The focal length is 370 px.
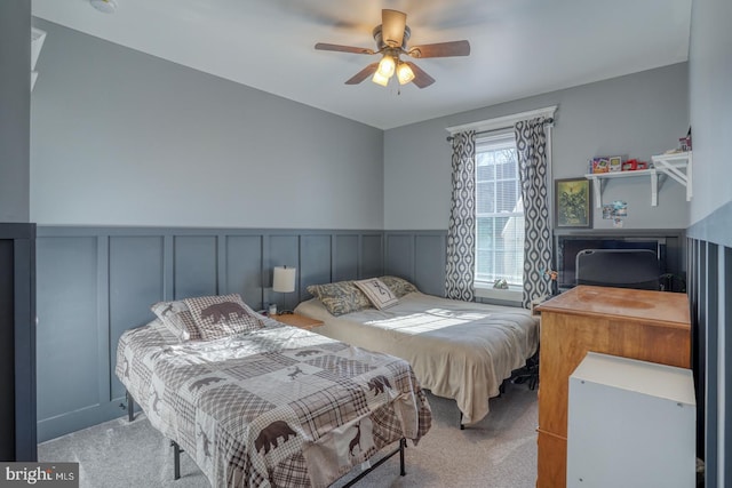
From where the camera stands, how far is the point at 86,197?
2.69 metres

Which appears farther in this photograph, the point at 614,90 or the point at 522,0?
the point at 614,90

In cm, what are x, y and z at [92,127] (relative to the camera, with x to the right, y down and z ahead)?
(-202, -86, 271)

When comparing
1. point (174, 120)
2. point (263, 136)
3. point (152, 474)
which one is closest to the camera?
point (152, 474)

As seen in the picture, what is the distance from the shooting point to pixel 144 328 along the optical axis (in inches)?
111

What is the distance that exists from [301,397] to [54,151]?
2.43 metres

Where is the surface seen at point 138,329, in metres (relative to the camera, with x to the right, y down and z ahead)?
(-1.74, 0.66, 2.81)

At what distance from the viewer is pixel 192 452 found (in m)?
1.73

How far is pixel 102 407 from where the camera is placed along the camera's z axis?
109 inches

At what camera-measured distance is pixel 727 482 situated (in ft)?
2.29

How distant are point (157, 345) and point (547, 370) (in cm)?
238

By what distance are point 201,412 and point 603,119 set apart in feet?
13.2

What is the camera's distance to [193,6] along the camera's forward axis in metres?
2.35

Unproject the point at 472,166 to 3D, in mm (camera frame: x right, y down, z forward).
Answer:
(1257, -914, 4316)

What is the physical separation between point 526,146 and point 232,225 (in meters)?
3.12

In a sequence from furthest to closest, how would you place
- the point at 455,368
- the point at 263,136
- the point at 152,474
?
the point at 263,136 > the point at 455,368 > the point at 152,474

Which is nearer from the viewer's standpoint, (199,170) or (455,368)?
(455,368)

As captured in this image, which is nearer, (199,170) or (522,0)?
(522,0)

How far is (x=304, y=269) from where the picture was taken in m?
4.21

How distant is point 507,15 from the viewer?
2441 mm

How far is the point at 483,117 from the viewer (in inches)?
167

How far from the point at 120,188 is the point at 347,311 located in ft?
7.41

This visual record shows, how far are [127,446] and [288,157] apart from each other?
291 cm
